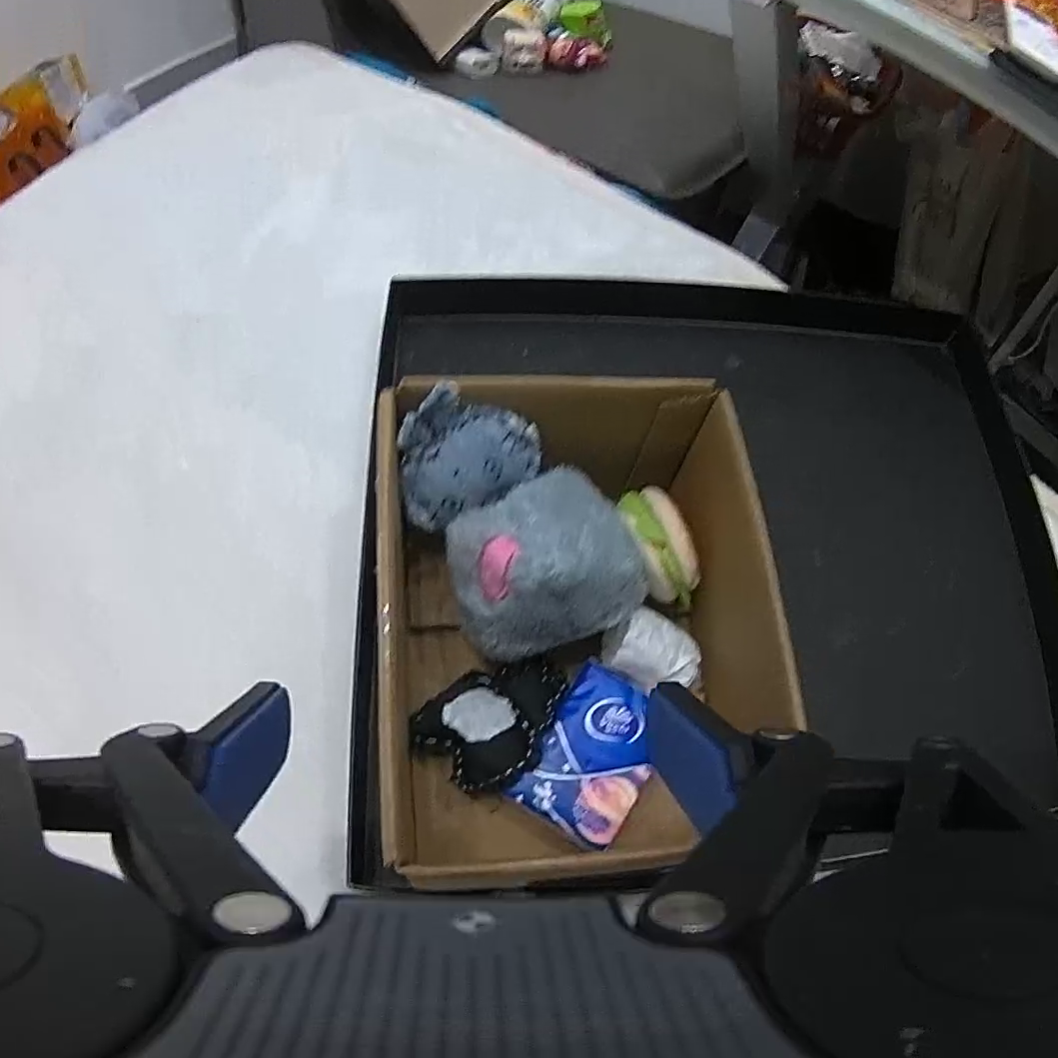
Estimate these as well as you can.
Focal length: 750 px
Input: From the camera's view, which of the two is not the rightmost: the toy burger or the blue-grey plush?
1: the blue-grey plush
2: the toy burger
Output: 1
Input: Turning the image 90 degrees clockwise, in which half would the brown cardboard box located at 763,571 land, bottom or top?
1: bottom
2: top
Output: 1
Input: Which is horizontally closer to the left edge of the image, the blue-grey plush or the toy burger?
1: the blue-grey plush
2: the toy burger
Output: 1
